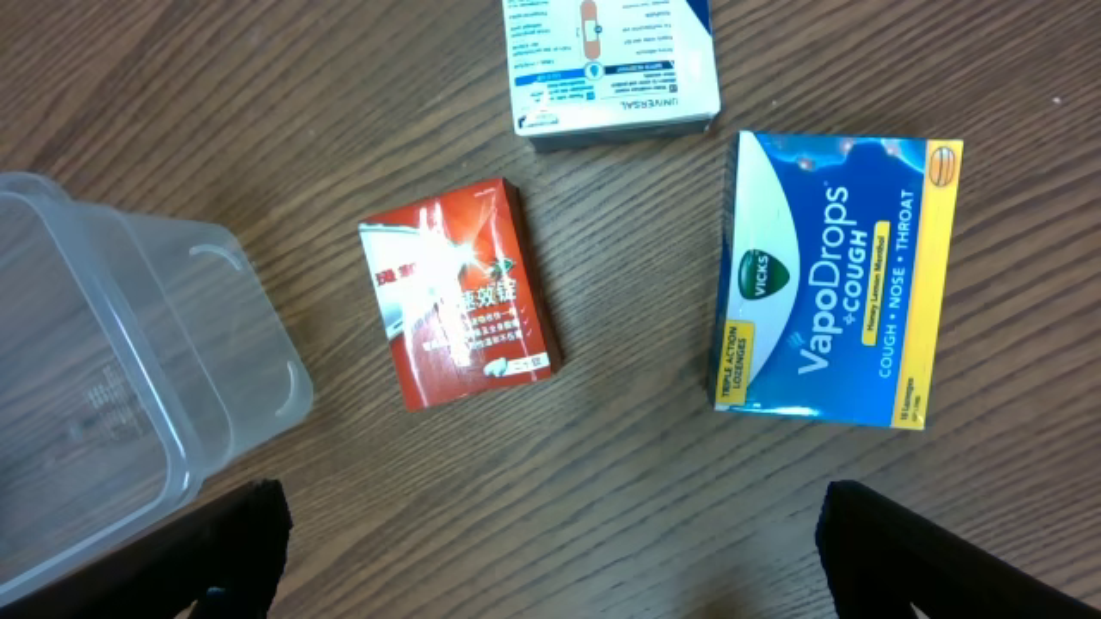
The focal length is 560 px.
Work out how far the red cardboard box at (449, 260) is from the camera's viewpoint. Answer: 23.7 centimetres
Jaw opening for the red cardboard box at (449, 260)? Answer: 6.9 centimetres
